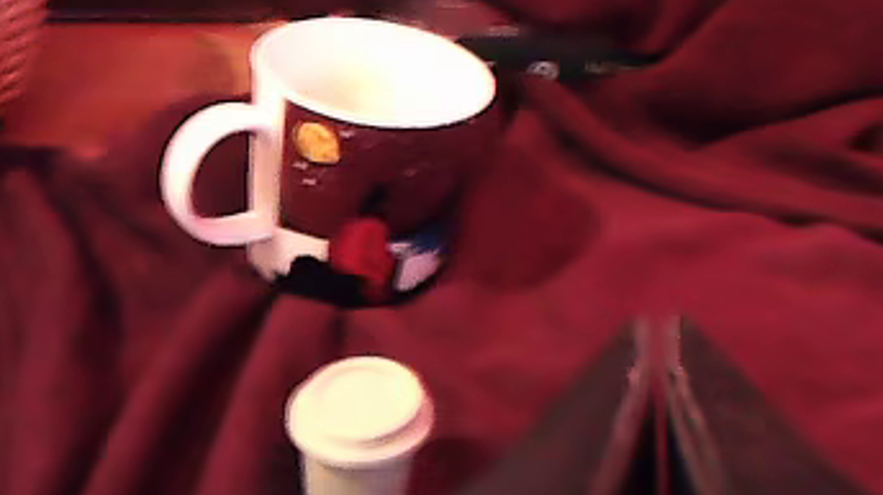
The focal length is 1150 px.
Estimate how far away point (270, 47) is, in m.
0.404
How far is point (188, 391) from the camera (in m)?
0.342
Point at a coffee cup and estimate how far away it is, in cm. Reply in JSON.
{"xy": [370, 126], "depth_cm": 37.0}
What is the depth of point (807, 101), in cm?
54.4
